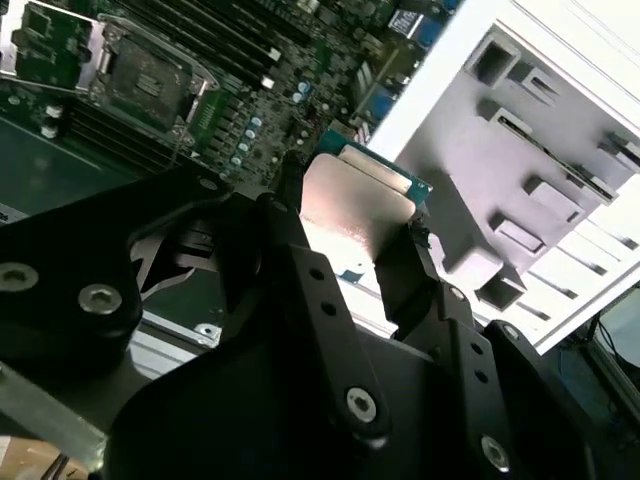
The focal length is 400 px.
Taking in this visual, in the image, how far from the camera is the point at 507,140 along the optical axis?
1.165 feet

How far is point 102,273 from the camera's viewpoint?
68 millimetres

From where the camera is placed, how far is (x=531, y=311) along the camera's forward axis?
1.534 feet

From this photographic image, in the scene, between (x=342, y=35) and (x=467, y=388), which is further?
(x=342, y=35)

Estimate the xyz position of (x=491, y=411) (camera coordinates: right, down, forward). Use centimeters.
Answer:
(3.3, 3.3, 7.5)

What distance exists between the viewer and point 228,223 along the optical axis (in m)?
0.103

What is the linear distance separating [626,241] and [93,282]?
50.0 cm

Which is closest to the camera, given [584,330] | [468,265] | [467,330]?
[467,330]

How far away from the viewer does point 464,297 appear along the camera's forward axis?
4.72 inches

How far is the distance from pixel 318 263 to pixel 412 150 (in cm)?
30.1

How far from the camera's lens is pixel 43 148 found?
34.4 centimetres

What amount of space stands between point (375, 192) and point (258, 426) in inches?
3.77

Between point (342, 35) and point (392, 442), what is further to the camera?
point (342, 35)

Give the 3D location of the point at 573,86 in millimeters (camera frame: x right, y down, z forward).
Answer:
(214, -127, 329)

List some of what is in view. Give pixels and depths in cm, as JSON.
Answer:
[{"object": "pale chip", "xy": [356, 204], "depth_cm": 14.3}]

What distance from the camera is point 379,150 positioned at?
197mm

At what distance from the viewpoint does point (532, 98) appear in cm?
33.5

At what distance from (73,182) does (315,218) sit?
278 mm
